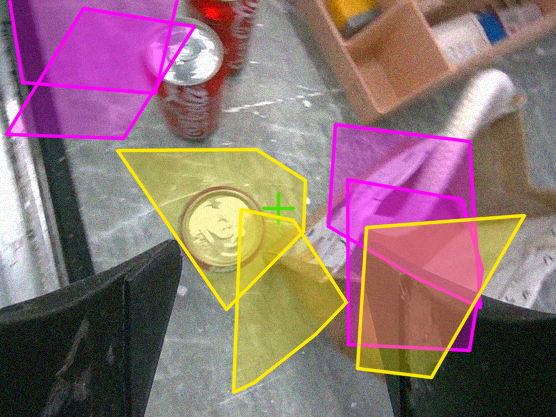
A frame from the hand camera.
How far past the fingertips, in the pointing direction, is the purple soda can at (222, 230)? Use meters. ~0.061 meters
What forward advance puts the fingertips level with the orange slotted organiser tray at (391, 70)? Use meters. ~0.296 meters
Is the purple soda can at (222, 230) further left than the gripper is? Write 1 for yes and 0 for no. 1
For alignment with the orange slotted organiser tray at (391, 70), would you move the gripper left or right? right
